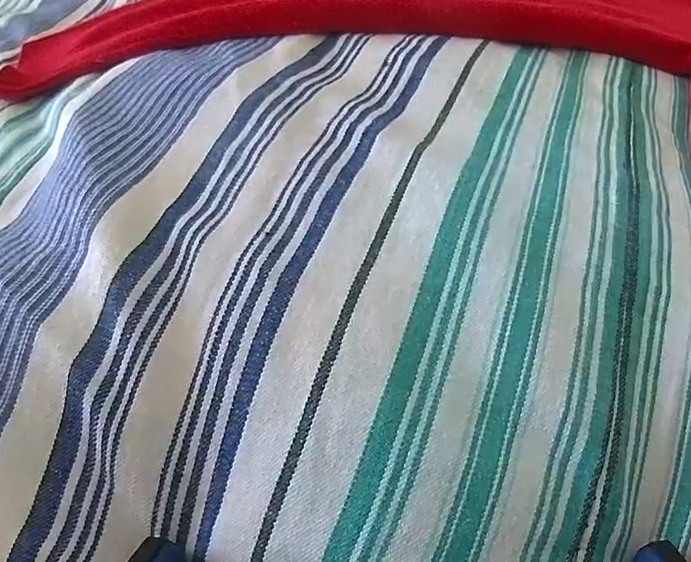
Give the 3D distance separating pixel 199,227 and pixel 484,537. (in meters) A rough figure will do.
As the crow flies, pixel 199,227 to pixel 484,537 is 0.10 meters.
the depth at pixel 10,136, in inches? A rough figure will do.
Measured from the camera, pixel 10,136 is 7 inches away.
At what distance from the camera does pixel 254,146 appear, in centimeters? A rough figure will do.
Along the camera's viewing axis, pixel 254,146 is 15 centimeters out.
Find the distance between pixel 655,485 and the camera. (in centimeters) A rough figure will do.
Looking through the camera, pixel 655,485 is about 9 centimeters away.
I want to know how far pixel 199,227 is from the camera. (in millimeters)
From the viewpoint of this photo, pixel 199,227 is 132 millimeters away.
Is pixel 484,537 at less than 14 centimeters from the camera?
yes
